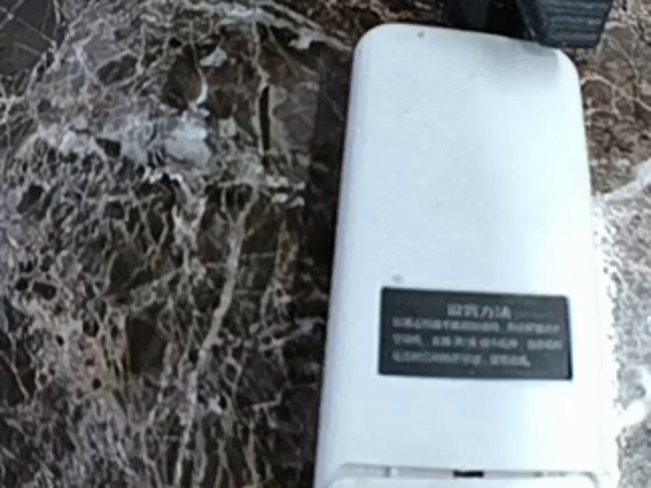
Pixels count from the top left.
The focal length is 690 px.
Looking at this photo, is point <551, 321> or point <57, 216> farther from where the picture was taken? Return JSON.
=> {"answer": "point <57, 216>"}
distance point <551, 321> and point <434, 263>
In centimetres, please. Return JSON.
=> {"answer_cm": 2.5}
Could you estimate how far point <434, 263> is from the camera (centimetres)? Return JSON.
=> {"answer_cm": 13.0}
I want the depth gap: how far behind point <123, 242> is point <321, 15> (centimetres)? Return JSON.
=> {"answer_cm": 2.4}
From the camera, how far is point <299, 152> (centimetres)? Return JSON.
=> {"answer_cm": 15.8}
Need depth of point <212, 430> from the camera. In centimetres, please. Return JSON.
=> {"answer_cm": 13.6}
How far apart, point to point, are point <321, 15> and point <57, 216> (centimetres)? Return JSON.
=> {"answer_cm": 8.3}
